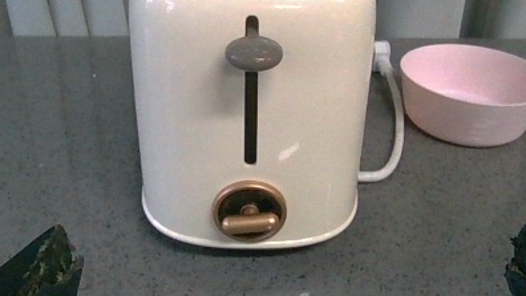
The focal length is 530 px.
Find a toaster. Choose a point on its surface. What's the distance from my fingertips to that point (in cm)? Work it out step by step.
Where the fingertips would meet: pixel (282, 233), depth ≈ 10.2 cm
Toaster: pixel (253, 47), depth ≈ 21.8 cm
Ahead = object depth − fingertip depth = 21.8 − 10.2 = 11.6 cm
Right of the fingertips ≈ -0.2 cm
Down from the fingertips ≈ -5.2 cm
Distance = √(ahead² + right² + down²) = √(11.6² + (-0.2)² + (-5.2)²) = 12.7 cm
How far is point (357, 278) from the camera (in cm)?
29.4
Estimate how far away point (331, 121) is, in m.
0.258
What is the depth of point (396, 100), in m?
0.456
